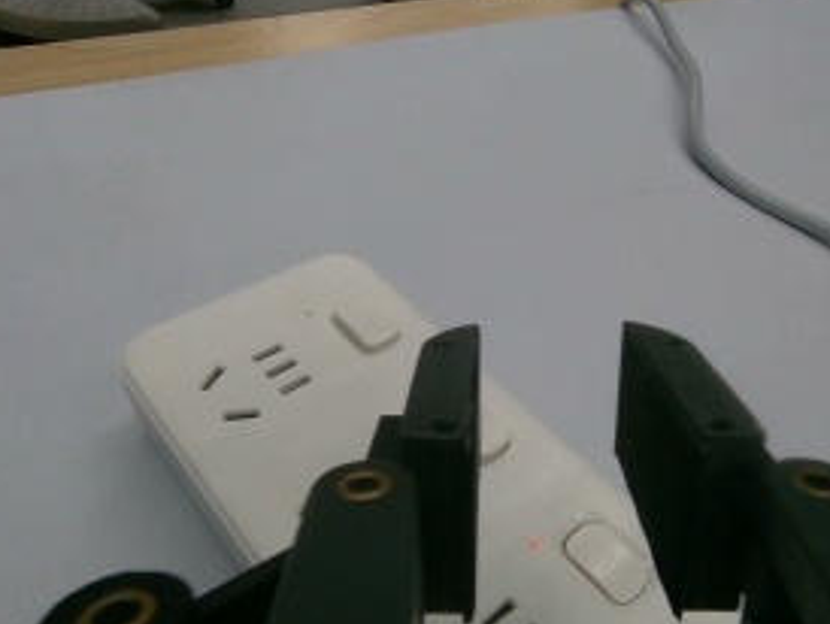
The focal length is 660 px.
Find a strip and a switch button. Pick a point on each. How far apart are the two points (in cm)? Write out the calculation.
Strip: at (280, 377), depth ≈ 15.9 cm
Switch button: at (604, 564), depth ≈ 13.6 cm
Gap across the image ≈ 8.3 cm
Depth gap = 15.9 - 13.6 = 2.3 cm
Distance = √(gap across the image² + depth gap²) = √(8.3² + 2.3²) = 8.6 cm
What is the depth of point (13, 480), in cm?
16.3
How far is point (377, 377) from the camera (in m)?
0.163
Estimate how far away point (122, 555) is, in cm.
15.4
